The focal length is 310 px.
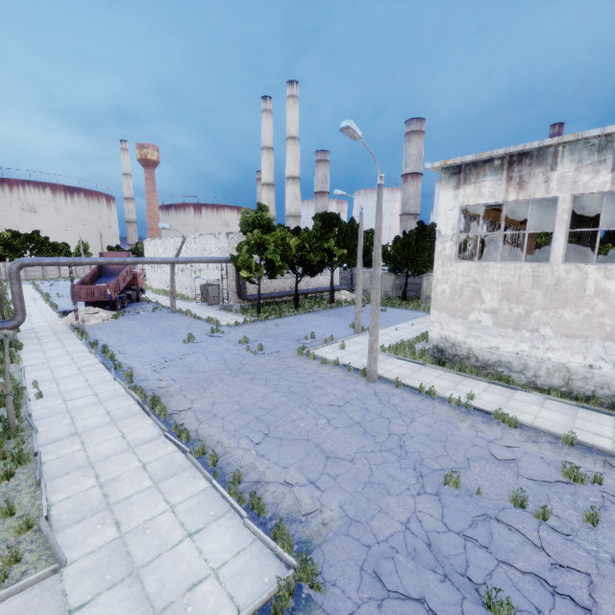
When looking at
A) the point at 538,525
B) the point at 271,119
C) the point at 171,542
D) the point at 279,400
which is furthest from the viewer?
the point at 271,119

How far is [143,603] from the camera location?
510 cm

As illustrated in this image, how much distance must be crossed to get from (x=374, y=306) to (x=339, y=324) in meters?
12.3

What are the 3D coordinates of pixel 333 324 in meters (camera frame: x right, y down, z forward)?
(2.19, 1.39, 25.50)

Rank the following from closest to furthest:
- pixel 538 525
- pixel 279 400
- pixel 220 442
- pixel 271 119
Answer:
1. pixel 538 525
2. pixel 220 442
3. pixel 279 400
4. pixel 271 119

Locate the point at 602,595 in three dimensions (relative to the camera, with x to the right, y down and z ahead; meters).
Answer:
(5.03, 4.90, 5.23)

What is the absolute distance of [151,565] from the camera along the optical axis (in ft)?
18.8

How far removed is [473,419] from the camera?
10875mm

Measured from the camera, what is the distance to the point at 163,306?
3250 centimetres

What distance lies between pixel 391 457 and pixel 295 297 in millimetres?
23695

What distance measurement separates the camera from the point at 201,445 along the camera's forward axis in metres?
9.32

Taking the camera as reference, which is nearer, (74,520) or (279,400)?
(74,520)

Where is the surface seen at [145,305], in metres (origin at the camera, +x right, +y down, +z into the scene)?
(-18.13, -0.27, 34.44)

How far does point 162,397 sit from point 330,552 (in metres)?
9.05

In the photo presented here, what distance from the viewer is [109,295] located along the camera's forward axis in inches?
1160

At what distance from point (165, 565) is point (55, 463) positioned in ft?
16.9

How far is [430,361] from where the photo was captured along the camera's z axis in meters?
16.2

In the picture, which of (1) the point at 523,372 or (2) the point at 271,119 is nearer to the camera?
(1) the point at 523,372

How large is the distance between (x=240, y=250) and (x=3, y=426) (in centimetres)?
2007

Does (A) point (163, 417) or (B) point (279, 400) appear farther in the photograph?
(B) point (279, 400)

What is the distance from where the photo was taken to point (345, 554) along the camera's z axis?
595 cm

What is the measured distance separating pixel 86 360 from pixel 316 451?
14.3 m

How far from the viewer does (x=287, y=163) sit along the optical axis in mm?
51438
